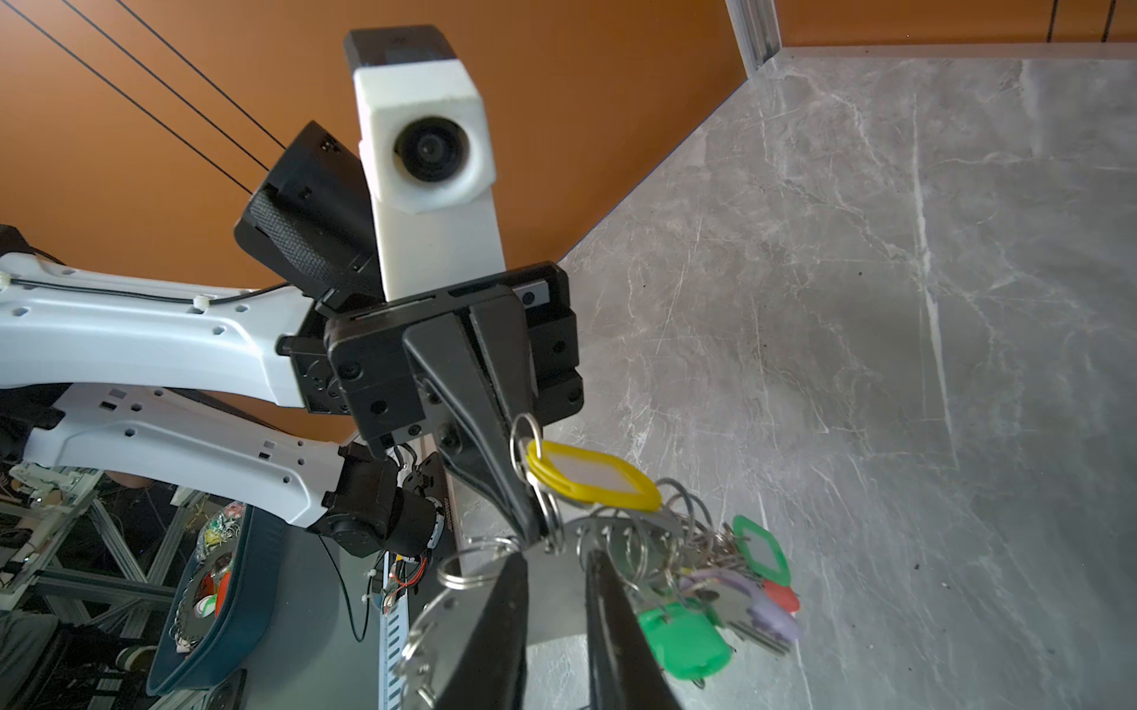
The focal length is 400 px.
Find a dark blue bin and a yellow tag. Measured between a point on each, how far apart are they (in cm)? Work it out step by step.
Dark blue bin: pixel (199, 669), depth ~ 53.6 cm
Yellow tag: pixel (578, 467), depth ~ 10.7 cm
Difference across the image ~ 61.6 cm
Depth difference = 53.6 - 10.7 = 42.9 cm
Total distance = sqrt(difference across the image**2 + depth difference**2) = sqrt(61.6**2 + 42.9**2) = 75.1 cm
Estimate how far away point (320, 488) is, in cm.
37.0
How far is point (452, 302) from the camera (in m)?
0.154
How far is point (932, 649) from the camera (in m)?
0.214
